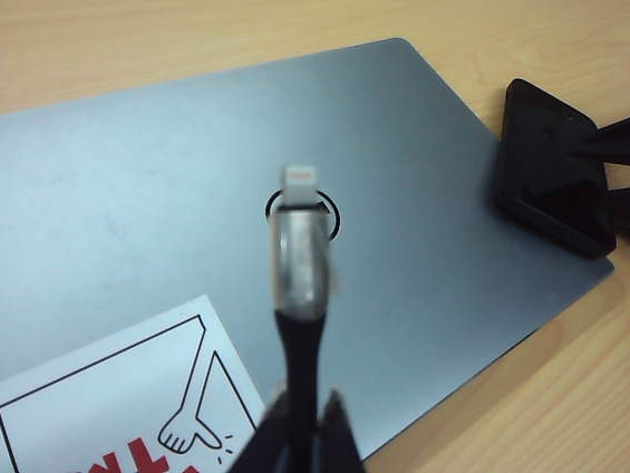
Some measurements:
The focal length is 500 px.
Centering the tool tip on the closed silver laptop at <214, 194> calls for a sideways translation of 7 cm to the left.
Measured from the fingertips, the phone at <548, 166> is 28 cm away.
The forward distance from the fingertips along the tool axis to the closed silver laptop at <214, 194> is 17 cm.
